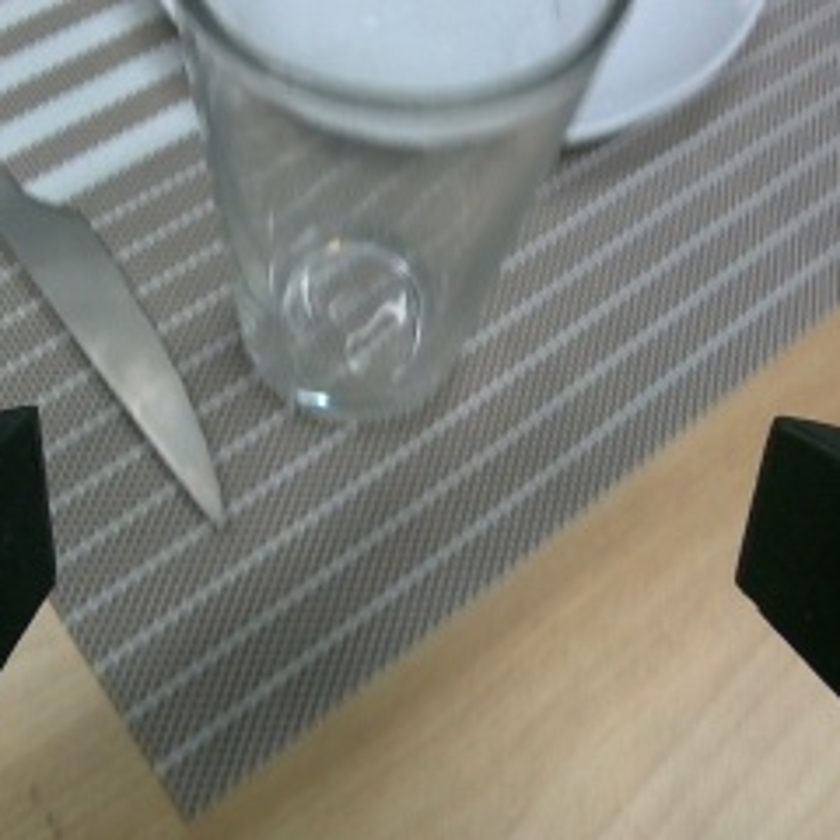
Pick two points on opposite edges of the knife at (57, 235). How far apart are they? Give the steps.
True size ~ 2.1 cm
Endpoints: (19, 264), (81, 218)
Size in the image = sqrt((81 - 19)**2 + (264 - 218)**2) = 77 px
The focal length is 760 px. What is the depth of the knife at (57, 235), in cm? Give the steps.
Distance = focal length * true size / size in the image = 760 * 2.1 / 77 = 20.7 cm
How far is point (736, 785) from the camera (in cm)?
16.4
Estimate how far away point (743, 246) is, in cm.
21.2
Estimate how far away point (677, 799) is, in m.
0.162
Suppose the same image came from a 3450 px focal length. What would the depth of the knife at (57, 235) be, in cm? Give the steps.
Distance = focal length * true size / size in the image = 3450 * 2.1 / 77 = 94.1 cm
